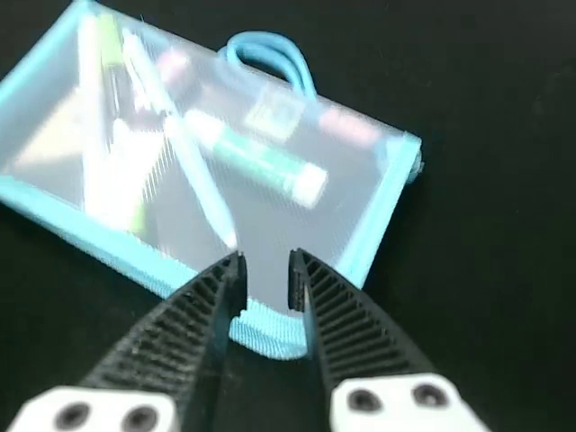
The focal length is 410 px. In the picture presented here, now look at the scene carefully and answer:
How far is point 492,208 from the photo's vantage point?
22.5cm

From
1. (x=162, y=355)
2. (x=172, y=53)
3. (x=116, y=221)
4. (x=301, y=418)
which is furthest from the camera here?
(x=172, y=53)

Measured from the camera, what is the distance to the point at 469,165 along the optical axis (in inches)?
9.33

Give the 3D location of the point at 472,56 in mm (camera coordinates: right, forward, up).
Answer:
(127, 275, 104)

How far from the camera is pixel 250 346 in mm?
178

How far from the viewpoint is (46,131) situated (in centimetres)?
23.7

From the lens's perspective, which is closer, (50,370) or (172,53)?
(50,370)

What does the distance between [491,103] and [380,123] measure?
0.072m

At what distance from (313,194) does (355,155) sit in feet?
0.123

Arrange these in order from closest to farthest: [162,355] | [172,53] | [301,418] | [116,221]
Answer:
[162,355]
[301,418]
[116,221]
[172,53]

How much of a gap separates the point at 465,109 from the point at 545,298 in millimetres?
119

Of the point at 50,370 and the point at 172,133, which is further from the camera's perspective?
the point at 172,133

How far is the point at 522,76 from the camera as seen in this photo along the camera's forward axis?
10.50 inches

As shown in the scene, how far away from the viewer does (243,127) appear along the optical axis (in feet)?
0.805

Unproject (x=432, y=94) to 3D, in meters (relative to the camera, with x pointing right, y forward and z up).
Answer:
(0.094, 0.258, 0.073)

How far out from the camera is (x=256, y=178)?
22.8 centimetres

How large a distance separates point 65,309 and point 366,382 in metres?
0.154

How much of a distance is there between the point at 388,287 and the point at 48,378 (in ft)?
0.510

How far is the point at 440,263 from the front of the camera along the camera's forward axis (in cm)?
20.8

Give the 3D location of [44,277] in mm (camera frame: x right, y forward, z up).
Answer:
(-111, 192, -31)

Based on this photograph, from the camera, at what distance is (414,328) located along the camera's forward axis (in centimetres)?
18.9

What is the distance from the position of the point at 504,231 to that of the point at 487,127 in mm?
68

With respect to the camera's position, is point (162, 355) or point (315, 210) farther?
point (315, 210)
